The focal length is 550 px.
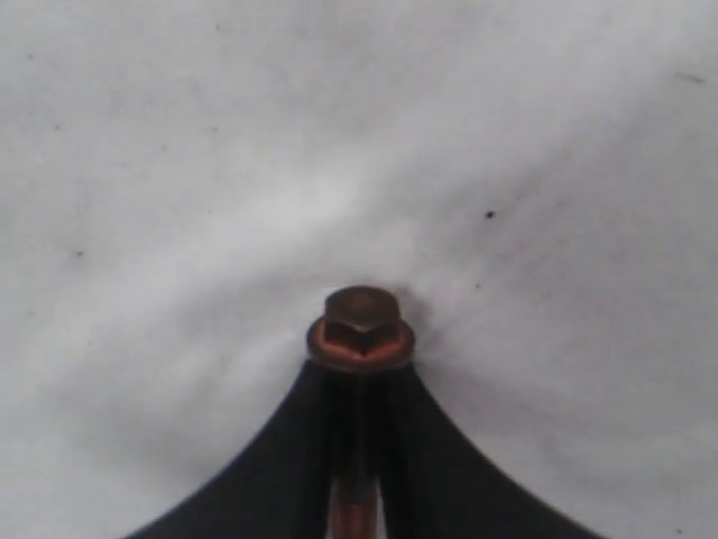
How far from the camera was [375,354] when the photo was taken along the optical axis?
0.095m

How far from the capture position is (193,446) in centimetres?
12.1

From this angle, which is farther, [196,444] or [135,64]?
[196,444]

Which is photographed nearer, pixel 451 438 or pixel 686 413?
pixel 451 438

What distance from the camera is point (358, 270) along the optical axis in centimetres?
10.8

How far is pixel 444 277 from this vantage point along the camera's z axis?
0.354 ft

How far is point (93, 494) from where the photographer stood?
126 mm

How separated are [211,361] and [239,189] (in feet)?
0.123

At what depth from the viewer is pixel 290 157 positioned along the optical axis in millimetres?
101

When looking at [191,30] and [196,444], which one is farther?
[196,444]

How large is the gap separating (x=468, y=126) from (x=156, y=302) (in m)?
0.070

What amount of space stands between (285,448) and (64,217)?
2.46 inches

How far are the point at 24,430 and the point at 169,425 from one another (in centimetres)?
3.0

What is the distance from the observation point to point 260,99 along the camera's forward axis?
9.8cm

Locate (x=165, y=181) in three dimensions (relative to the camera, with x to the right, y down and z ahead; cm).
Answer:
(-3.6, -1.2, 10.3)

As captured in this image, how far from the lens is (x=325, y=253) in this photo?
10.7 cm

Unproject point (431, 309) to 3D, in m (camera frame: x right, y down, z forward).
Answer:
(0.014, 0.013, 0.109)

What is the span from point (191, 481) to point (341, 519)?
0.037m

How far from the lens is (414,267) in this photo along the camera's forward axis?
10.7 cm

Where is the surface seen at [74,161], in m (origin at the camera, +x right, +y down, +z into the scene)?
(-0.052, -0.015, 0.102)

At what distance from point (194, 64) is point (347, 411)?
0.067 metres
